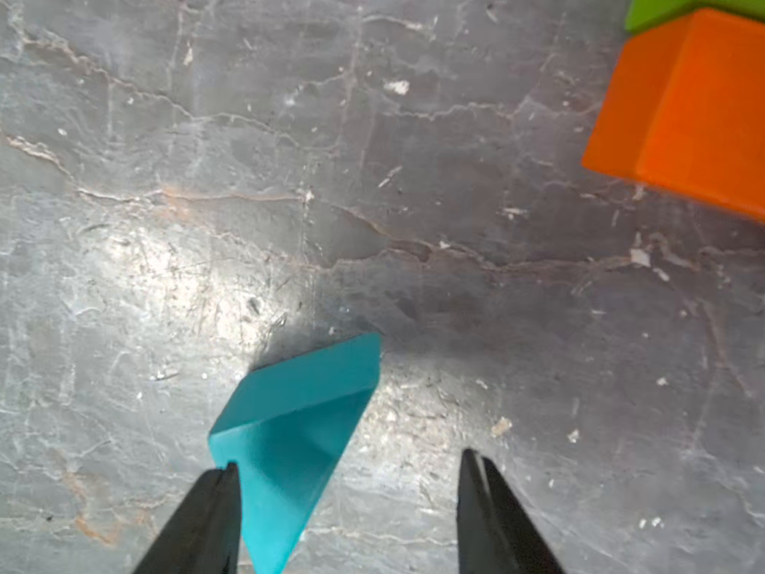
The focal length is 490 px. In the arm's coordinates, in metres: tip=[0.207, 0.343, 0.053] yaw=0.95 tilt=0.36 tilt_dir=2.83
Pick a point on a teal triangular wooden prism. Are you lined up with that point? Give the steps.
Teal triangular wooden prism: pixel (295, 443)
Spot straight below the gripper: (370, 407)
Error right in the picture ≈ -0.015 m
Error up in the picture ≈ 0.007 m, ignoring height (the point only appears below the landing spot because of the viewpoint)
Picture right, in the arm's axes = (cos(yaw), sin(yaw)) = (cos(0.95), sin(0.95)) = (0.582, 0.813)
Picture up, in the arm's axes = (-sin(yaw), cos(yaw)) = (-0.813, 0.582)
Move = error right · picture right + error up · picture up = -0.015 · (0.582, 0.813) + 0.007 · (-0.813, 0.582) = (-0.014, -0.008) m
New position = tip + move = (0.207, 0.343) + (-0.014, -0.008) = (0.193, 0.335) m
Length of the move = √((-0.014)² + (-0.008)²) = 0.016 m
Lined up (within 0.02 m)? 0.016 < 0.02, so yes
